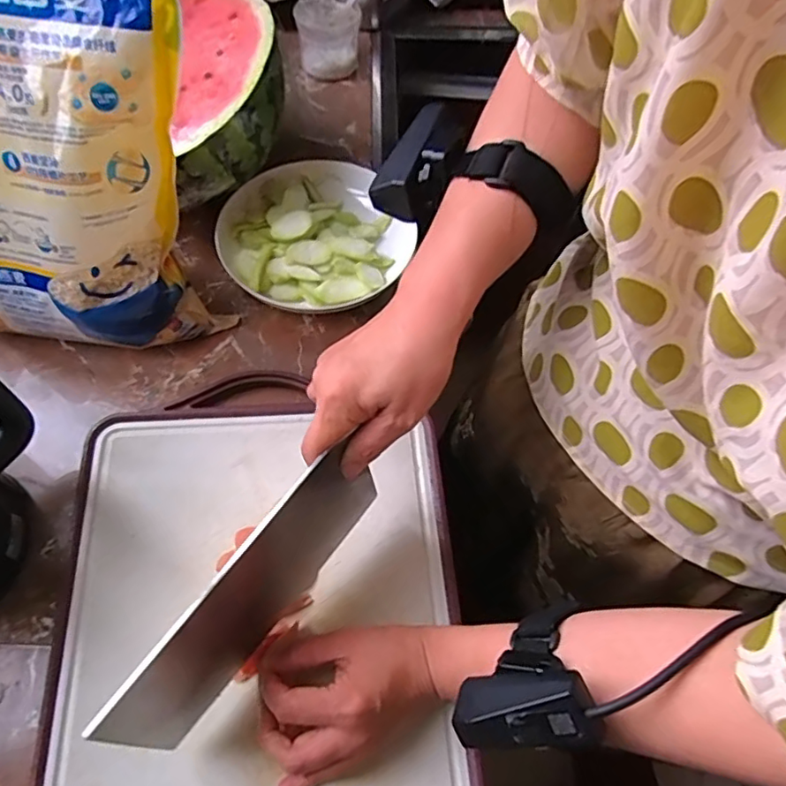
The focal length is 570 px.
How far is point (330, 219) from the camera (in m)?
0.562
